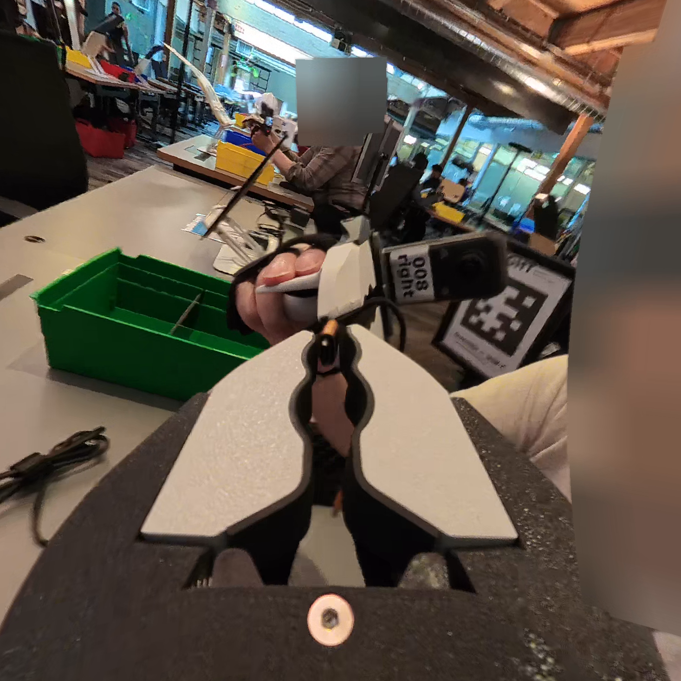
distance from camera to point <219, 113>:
205.7cm
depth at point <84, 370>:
46.9cm
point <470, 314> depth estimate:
89.9cm
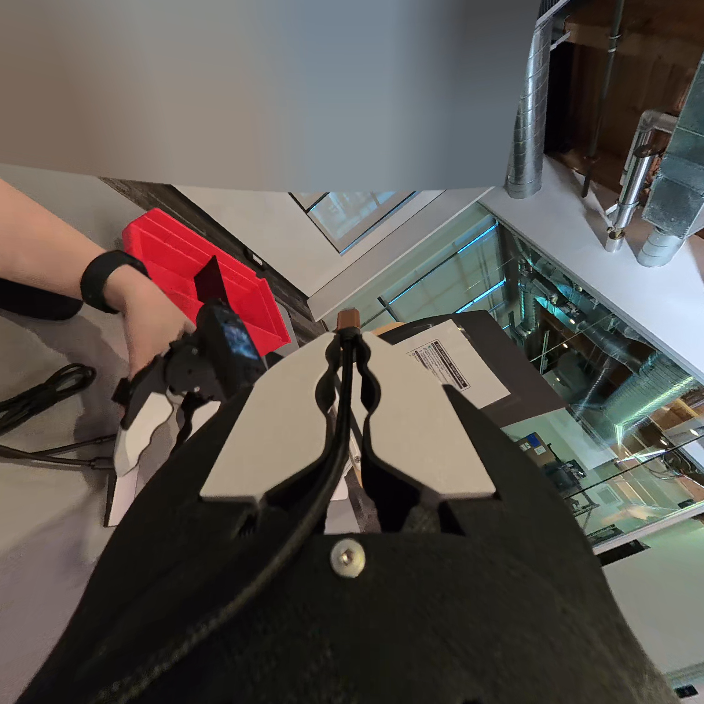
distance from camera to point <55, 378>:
32.3cm
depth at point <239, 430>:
7.9cm
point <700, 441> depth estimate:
263.3cm
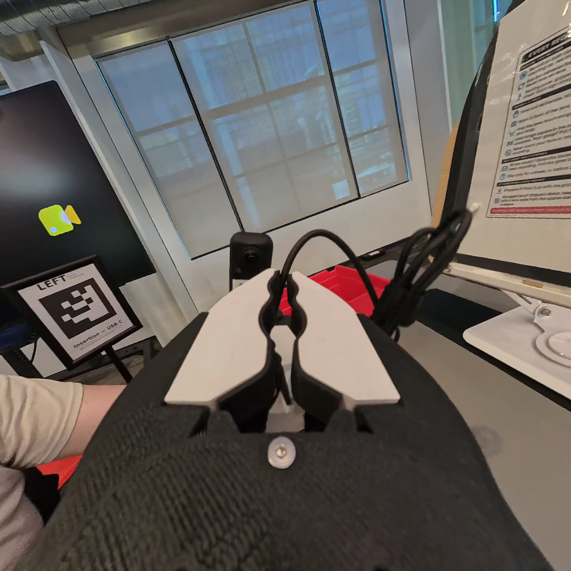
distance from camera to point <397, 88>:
276.9cm
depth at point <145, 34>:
220.5cm
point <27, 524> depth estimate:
31.3cm
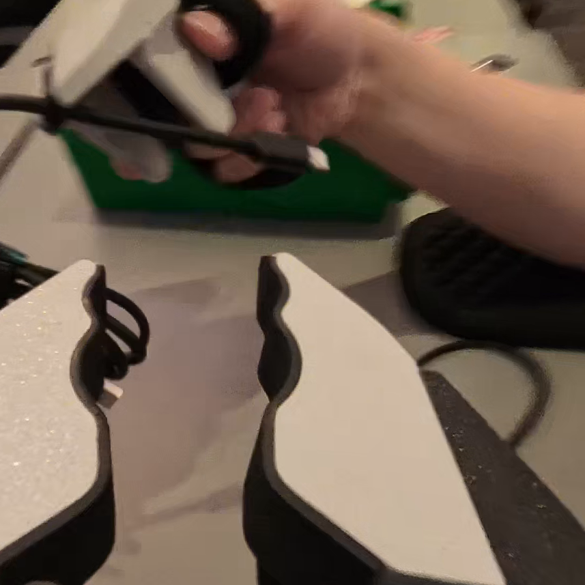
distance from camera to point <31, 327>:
9.3cm
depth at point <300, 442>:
8.0cm
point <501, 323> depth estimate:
38.4cm
